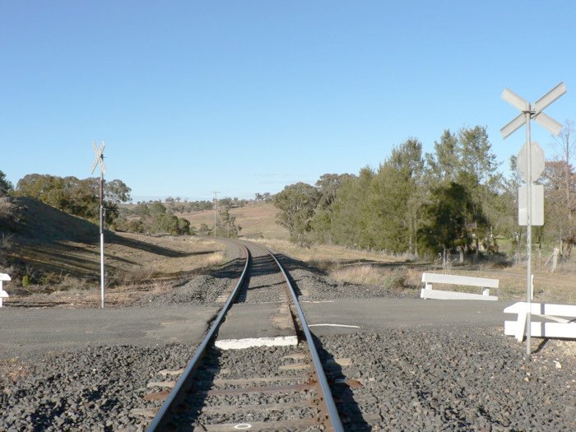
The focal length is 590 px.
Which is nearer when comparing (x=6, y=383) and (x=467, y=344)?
(x=6, y=383)

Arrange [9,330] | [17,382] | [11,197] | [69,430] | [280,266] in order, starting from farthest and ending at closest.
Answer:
[11,197], [280,266], [9,330], [17,382], [69,430]

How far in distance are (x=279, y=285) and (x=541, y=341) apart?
37.3 feet

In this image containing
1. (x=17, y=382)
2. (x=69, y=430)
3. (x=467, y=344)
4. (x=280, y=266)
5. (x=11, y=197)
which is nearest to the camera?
(x=69, y=430)

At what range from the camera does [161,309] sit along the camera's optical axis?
45.2 feet

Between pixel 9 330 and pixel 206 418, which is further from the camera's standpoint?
pixel 9 330

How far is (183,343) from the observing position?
9648 mm

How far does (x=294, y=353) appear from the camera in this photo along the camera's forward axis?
8.75m

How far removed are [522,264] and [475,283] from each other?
1225 inches

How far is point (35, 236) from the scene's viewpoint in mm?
41938

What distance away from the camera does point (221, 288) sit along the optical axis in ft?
66.4

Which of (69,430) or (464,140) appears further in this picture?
(464,140)

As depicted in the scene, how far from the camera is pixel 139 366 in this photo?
8.20 meters

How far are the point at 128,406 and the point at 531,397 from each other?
14.6 feet

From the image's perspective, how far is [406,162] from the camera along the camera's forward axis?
52.2m

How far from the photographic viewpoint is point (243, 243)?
2584 inches

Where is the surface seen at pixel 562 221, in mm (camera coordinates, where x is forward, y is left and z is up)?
(39969, -18729, -393)

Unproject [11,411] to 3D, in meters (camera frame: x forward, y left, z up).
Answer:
(6.08, 2.87, -2.03)

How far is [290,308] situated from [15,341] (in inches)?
230

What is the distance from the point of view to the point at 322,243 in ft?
245

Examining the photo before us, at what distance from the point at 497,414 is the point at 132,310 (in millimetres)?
9666

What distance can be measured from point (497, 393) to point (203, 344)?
429 centimetres

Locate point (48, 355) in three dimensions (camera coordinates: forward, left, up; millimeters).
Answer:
(8984, 3680, -2133)
